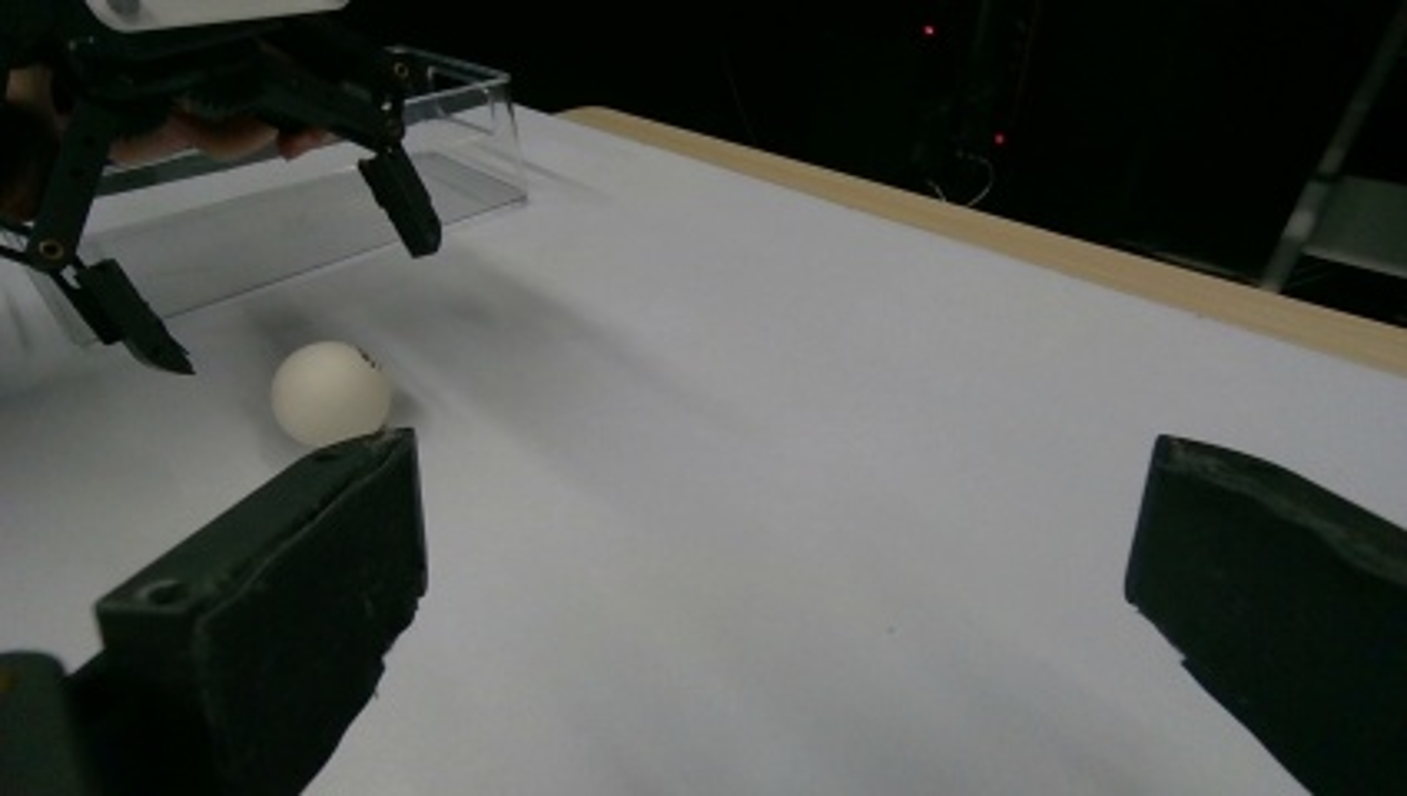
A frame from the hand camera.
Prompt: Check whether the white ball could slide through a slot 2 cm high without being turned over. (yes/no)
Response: no

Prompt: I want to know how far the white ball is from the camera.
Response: 24.6 cm

